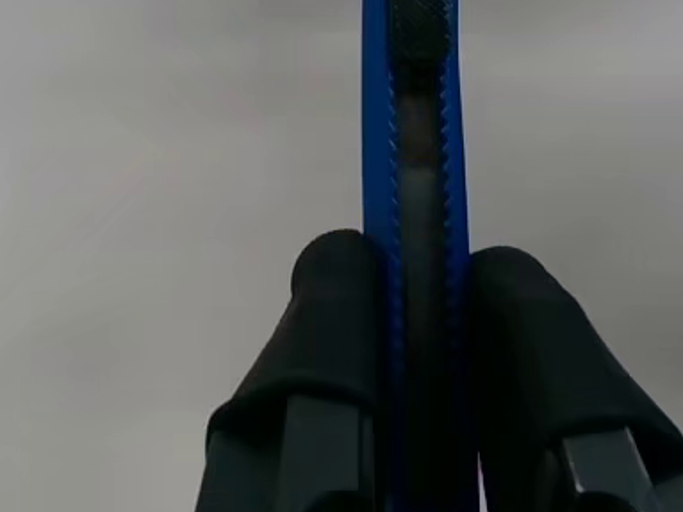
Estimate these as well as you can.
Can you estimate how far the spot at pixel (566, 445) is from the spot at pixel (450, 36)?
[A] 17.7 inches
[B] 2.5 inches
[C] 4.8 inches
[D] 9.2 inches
B
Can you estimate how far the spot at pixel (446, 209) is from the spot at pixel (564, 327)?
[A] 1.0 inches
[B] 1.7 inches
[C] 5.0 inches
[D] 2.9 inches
A
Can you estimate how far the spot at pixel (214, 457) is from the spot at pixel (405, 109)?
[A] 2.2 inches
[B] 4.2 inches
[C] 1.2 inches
A
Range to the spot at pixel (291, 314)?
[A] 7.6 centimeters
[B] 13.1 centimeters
A
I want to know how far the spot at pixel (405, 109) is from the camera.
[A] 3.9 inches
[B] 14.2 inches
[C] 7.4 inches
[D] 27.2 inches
A
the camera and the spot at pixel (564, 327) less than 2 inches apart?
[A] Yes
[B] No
B
